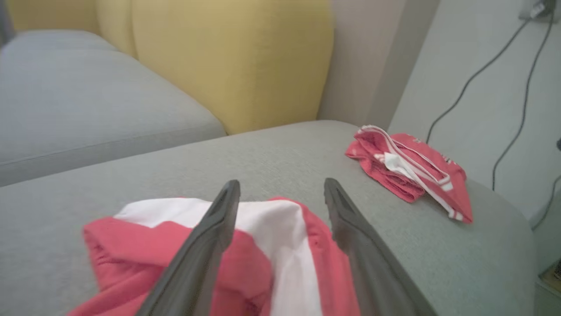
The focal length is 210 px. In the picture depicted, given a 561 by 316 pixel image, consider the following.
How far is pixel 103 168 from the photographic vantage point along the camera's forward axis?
0.914ft

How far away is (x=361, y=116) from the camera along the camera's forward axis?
67.6 cm

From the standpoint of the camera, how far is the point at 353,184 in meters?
0.315

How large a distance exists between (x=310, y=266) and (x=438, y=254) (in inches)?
8.14

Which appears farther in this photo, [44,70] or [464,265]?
[44,70]

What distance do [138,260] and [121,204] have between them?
0.457 ft

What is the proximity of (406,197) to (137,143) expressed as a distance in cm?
50.5

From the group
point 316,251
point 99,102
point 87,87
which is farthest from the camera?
point 87,87

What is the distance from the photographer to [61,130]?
0.385 m

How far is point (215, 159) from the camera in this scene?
325 millimetres

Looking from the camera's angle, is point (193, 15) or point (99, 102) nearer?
point (99, 102)

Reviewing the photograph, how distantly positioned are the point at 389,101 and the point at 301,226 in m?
0.751

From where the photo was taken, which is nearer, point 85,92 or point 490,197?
point 490,197

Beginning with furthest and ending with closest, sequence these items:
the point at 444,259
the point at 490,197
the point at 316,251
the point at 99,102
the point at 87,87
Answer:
the point at 87,87, the point at 99,102, the point at 490,197, the point at 444,259, the point at 316,251

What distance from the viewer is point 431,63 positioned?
2.301 feet

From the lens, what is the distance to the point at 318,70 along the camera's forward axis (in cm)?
63.1

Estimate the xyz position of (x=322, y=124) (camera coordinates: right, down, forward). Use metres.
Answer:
(0.113, -0.113, 0.571)

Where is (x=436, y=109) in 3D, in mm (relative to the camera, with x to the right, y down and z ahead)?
(542, -201, 728)

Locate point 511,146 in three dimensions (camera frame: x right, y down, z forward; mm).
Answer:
(690, -61, 606)

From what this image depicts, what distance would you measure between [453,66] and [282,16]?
579mm

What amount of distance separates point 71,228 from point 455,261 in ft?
1.303

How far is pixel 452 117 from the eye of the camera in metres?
0.698

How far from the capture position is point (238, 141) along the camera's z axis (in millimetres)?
393
